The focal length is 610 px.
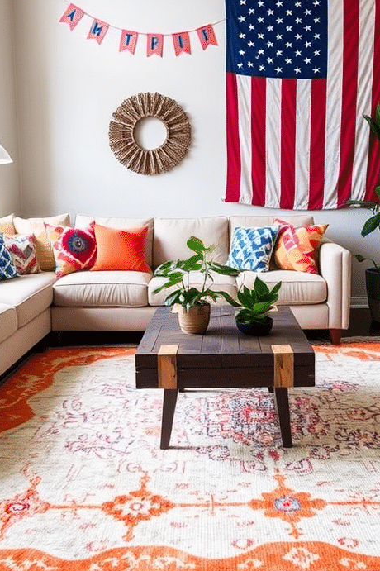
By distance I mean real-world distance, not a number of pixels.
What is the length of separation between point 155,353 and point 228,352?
0.31 meters

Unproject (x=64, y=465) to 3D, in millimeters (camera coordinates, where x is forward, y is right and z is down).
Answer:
(2531, -501, 710)

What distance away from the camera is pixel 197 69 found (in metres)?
4.89

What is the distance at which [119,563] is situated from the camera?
1921mm

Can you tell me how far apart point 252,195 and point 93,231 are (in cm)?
138

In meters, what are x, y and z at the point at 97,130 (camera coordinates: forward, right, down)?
(5.02, -0.77, -1.30)

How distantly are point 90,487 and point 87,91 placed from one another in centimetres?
355

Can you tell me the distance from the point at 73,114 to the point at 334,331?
277 centimetres

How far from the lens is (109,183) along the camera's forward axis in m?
5.09

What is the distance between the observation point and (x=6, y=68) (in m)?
4.83

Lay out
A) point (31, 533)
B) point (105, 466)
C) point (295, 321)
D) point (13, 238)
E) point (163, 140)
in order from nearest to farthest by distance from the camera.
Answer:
point (31, 533) < point (105, 466) < point (295, 321) < point (13, 238) < point (163, 140)

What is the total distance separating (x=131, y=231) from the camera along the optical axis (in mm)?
4493

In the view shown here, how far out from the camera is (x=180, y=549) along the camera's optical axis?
1982 millimetres

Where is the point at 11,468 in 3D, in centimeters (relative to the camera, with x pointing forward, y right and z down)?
(252, -71, 71)

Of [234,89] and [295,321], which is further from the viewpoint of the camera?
[234,89]

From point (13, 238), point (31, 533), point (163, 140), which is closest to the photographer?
point (31, 533)

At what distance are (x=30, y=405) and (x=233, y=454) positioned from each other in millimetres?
1138

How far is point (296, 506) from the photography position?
7.19 feet

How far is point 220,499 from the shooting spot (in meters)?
2.26

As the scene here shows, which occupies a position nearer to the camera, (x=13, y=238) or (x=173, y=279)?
(x=173, y=279)

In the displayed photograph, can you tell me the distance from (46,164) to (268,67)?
203 cm

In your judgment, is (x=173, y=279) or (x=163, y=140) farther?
(x=163, y=140)

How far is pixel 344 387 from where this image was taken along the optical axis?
10.8ft
